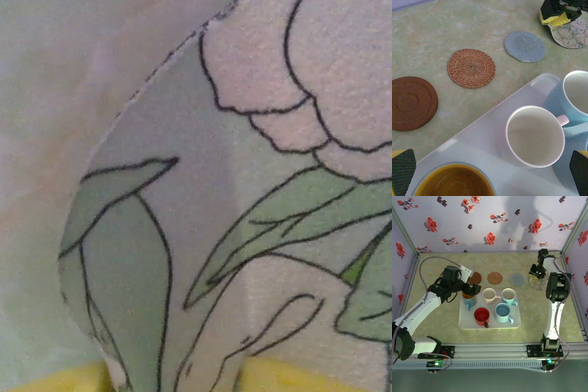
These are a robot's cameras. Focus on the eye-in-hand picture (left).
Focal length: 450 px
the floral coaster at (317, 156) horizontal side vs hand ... Right.
